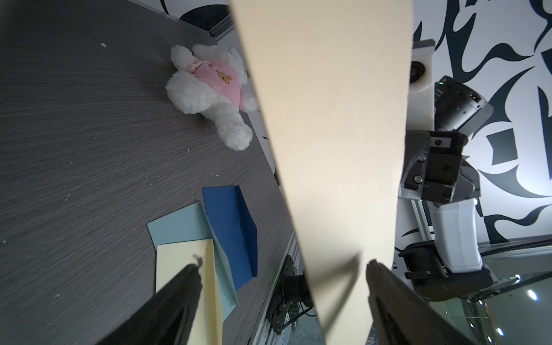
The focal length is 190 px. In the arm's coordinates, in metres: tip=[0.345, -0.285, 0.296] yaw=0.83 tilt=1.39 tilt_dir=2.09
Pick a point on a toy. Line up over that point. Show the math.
Toy: at (204, 88)
Going straight down, the gripper lands at: (281, 274)
Offset right in the image ≈ -0.011 m
Offset up in the image ≈ 0.344 m
Image right, in the arm's axes = (cos(yaw), sin(yaw)) = (cos(0.83), sin(0.83)) = (0.675, 0.738)
Image up, in the arm's axes = (-sin(yaw), cos(yaw)) = (-0.738, 0.675)
Move = offset right · image right + offset up · image up = -0.011 · (0.675, 0.738) + 0.344 · (-0.738, 0.675) = (-0.261, 0.224) m
Goal = tip + move = (0.345, -0.285) + (-0.261, 0.224) = (0.084, -0.061) m
Distance to move = √((-0.261)² + 0.224²) = 0.344 m
Lined up already (within 0.02 m)? 0.344 ≥ 0.02, so no
